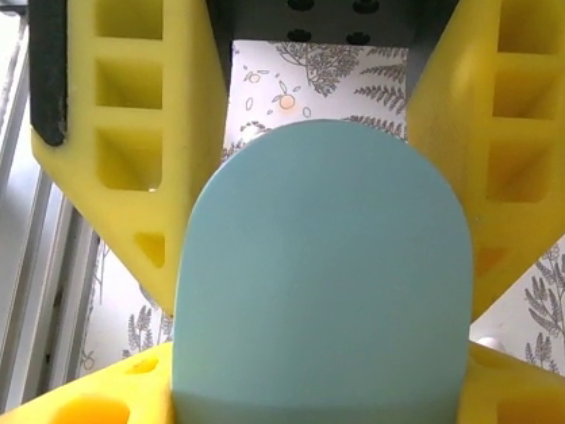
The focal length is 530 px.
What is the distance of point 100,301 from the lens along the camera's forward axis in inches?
11.66

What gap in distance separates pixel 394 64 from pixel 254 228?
255 mm

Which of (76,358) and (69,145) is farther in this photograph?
(76,358)

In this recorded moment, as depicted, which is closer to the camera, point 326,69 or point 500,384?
point 500,384

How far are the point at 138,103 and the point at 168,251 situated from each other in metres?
0.027

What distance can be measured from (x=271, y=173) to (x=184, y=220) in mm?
21

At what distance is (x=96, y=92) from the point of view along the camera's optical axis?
83mm

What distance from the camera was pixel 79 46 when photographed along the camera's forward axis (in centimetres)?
8.1

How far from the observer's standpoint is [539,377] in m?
0.074

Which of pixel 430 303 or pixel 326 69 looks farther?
pixel 326 69

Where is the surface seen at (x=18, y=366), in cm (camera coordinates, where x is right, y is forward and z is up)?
(-14.2, 29.6, -8.3)

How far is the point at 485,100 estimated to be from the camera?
0.081m

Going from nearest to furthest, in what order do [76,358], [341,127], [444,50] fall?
[341,127] < [444,50] < [76,358]

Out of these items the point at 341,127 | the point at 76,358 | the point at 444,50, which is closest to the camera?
the point at 341,127

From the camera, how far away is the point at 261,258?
0.226ft

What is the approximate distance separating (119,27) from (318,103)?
0.222 metres

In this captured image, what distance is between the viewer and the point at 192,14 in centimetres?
8.2

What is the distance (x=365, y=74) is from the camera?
0.986 ft

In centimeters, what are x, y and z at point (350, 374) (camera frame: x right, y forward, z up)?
(0.9, 6.8, -2.0)

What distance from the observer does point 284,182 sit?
0.226ft

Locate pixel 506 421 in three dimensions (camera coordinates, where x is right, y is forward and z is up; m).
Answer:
(0.028, 0.067, -0.026)

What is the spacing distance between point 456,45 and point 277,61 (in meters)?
0.234
